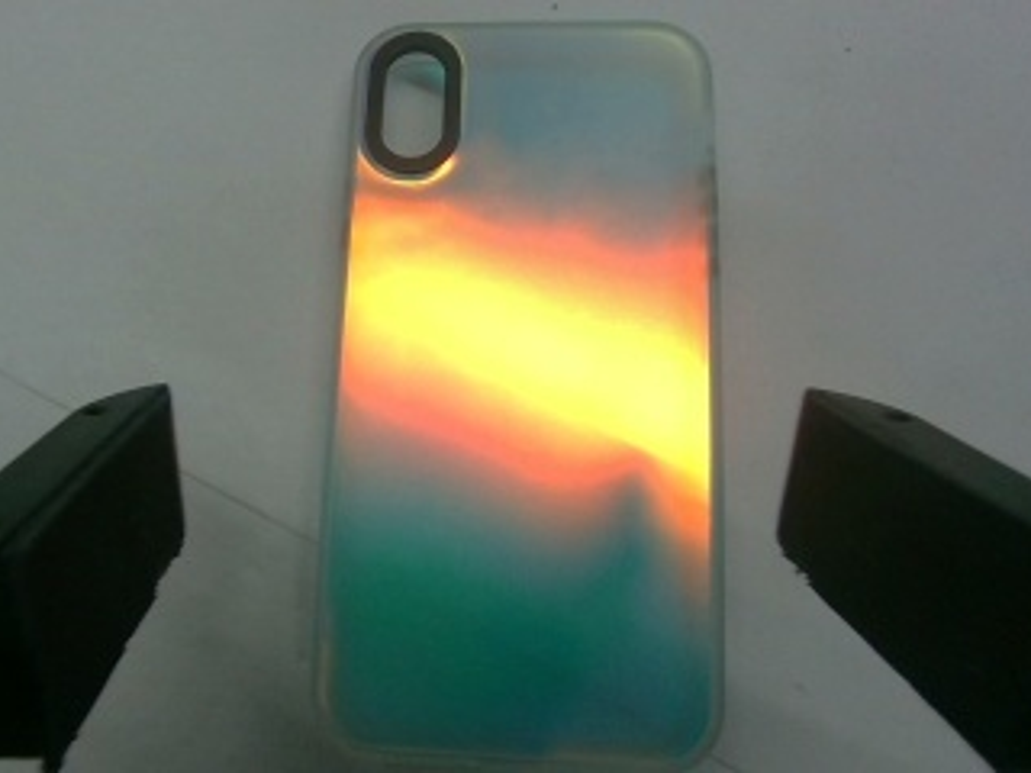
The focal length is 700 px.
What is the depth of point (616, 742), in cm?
12.8
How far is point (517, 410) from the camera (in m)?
0.139
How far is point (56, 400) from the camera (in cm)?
14.9
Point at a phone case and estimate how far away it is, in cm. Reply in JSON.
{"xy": [529, 388], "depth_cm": 14.0}
